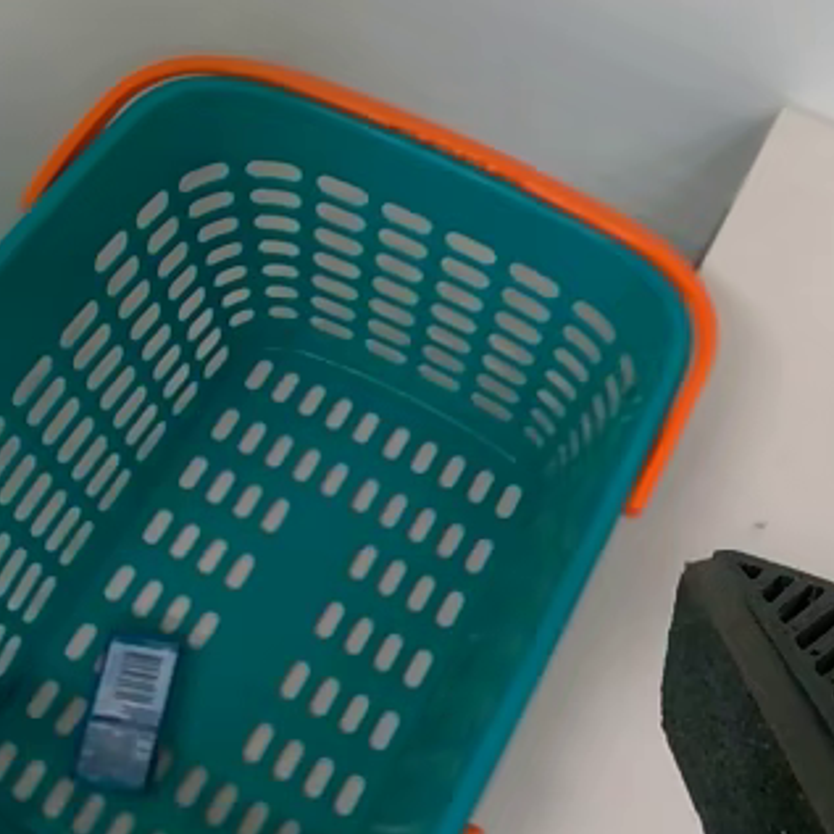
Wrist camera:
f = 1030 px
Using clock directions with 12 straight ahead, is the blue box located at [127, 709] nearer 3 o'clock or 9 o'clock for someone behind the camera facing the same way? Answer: 9 o'clock.
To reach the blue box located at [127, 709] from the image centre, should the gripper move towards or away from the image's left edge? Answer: Towards.
